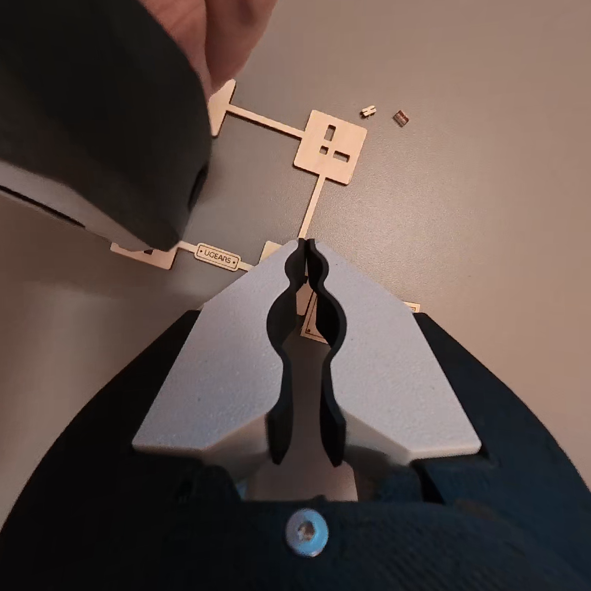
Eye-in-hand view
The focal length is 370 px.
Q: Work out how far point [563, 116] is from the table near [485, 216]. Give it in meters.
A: About 0.06 m.
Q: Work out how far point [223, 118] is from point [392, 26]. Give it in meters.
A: About 0.08 m.
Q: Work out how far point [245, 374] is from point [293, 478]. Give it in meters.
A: About 0.10 m.
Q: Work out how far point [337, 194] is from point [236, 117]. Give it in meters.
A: About 0.05 m.
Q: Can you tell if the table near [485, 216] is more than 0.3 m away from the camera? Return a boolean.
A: False
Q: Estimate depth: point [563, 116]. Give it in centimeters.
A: About 16 cm.
